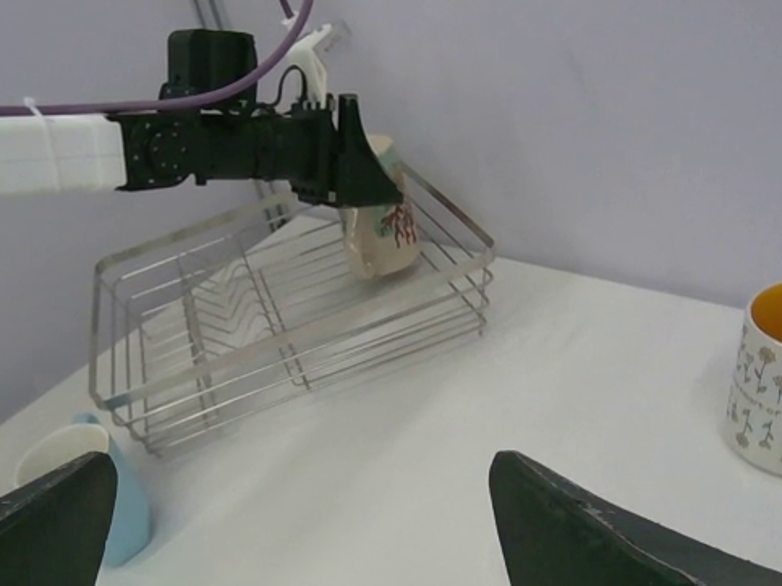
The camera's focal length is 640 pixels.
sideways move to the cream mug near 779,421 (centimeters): 31.7 right
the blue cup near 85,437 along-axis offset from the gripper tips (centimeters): 22.7
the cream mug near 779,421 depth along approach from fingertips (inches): 6.7
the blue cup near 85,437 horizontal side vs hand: left
